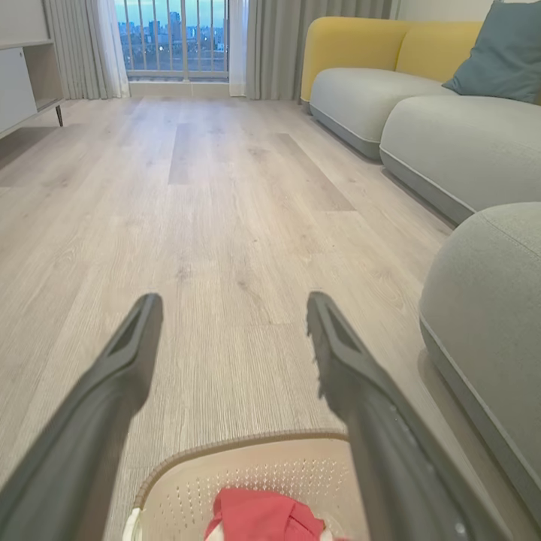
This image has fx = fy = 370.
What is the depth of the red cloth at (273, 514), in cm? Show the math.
Actual size ~ 12.2 cm
Edges: (214, 514), (312, 514)
Size in pixels = 312 - 214 = 98 px
Distance = focal length * actual size / size in pixels = 370 * 12.2 / 98 = 46.1 cm
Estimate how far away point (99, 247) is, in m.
1.097
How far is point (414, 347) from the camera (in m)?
0.783
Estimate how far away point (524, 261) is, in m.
0.473
